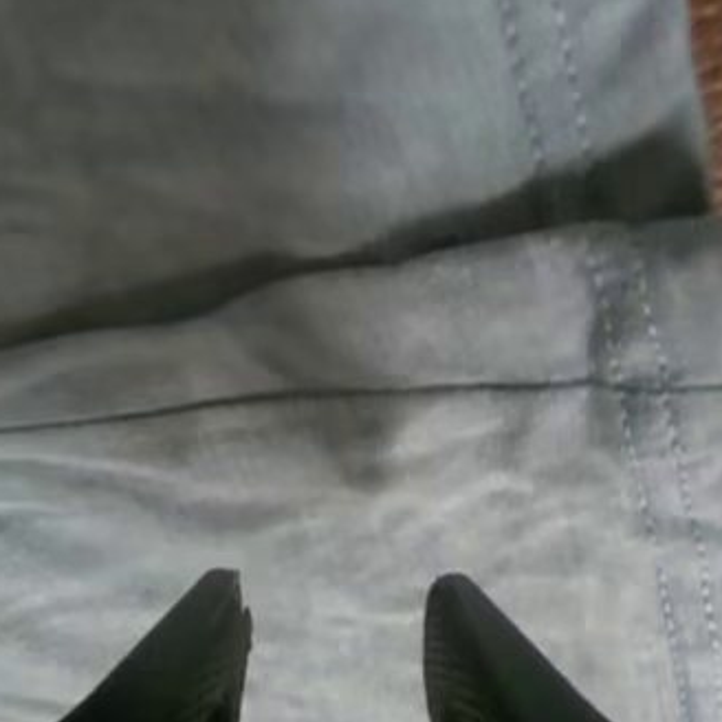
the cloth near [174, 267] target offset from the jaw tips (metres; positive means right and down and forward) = [-0.024, -0.037, 0.032]
